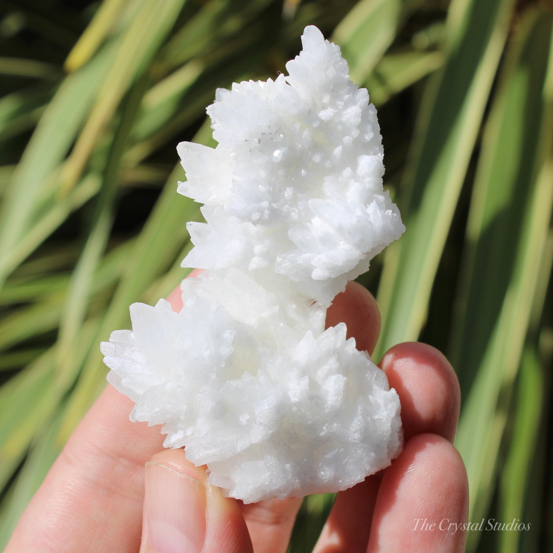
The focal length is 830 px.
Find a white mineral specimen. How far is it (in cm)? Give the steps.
Position in the image: (273, 292)
Edge pixels: (247, 501), (310, 26)
Span in the image = sqrt((310 - 247)^2 + (501 - 26)^2) = 479 px
True span: about 8.5 cm
Distance = focal length * true span / span in the image = 830 * 8.5 / 479 = 14.7 cm
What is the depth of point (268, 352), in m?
0.150
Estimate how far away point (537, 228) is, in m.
0.204
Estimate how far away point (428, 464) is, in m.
0.153
